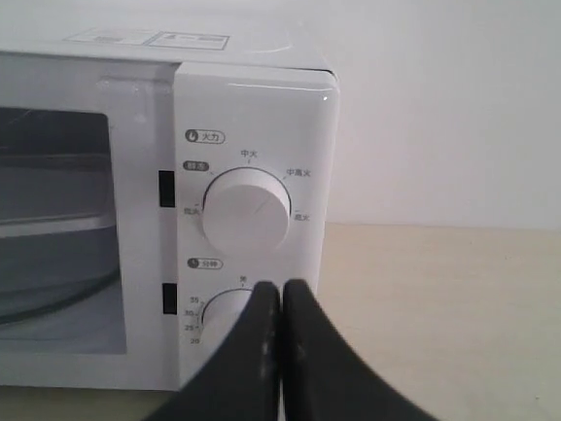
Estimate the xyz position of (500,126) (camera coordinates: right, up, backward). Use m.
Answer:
(0.267, 0.102, -0.582)

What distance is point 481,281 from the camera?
546 millimetres

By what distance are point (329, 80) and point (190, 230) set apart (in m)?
0.106

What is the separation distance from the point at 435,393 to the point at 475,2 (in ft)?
1.300

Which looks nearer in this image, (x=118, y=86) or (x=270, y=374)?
(x=270, y=374)

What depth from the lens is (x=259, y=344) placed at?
0.286 ft

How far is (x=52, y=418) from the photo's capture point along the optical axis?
353mm

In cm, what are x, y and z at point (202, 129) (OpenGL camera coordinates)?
(-3.8, 3.9, -23.0)

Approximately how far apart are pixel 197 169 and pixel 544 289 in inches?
18.22

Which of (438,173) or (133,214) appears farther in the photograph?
(438,173)

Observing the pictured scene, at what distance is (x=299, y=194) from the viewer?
0.809 ft

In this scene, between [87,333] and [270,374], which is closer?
[270,374]

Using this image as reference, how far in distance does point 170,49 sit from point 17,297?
250mm

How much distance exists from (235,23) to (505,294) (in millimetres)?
396

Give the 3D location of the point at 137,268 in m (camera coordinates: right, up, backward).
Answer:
(-0.090, -0.037, -0.305)

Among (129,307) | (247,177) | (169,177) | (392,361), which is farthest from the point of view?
(392,361)

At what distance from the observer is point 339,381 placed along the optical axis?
0.075 meters

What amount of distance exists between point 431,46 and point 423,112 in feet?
0.254

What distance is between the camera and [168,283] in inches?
12.15

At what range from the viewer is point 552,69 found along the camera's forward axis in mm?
548

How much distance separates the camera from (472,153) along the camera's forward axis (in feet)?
1.968

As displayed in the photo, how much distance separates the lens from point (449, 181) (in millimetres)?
619

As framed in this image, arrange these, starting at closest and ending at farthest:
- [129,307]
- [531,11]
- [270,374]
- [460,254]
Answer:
[270,374], [129,307], [531,11], [460,254]
